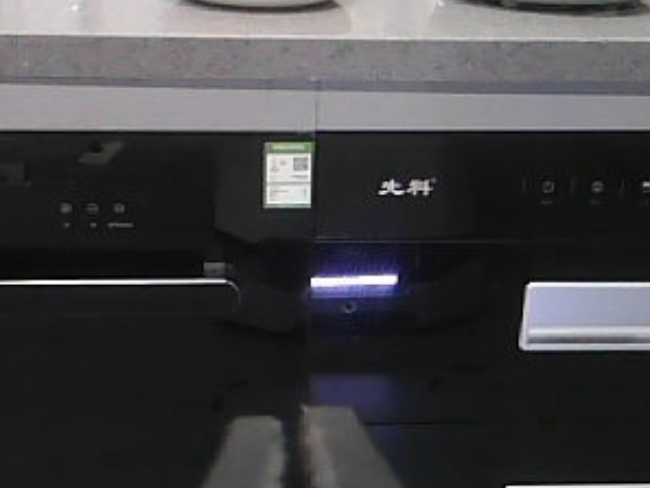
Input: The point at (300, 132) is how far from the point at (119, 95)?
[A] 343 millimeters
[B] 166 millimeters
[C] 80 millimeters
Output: B
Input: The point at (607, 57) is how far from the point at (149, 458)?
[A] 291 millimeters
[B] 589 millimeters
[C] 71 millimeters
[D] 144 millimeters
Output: B
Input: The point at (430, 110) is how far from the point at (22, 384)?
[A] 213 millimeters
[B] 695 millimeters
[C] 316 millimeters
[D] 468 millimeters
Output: D
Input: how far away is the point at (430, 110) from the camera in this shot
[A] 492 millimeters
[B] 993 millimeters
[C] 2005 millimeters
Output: B
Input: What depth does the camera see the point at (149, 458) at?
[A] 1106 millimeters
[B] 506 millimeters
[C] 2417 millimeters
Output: A
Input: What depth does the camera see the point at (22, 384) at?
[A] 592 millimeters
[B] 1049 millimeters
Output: B
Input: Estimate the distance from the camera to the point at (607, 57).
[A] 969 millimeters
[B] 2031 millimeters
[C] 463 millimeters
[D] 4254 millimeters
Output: A
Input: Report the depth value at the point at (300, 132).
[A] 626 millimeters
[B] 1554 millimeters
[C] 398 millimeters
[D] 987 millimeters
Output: D
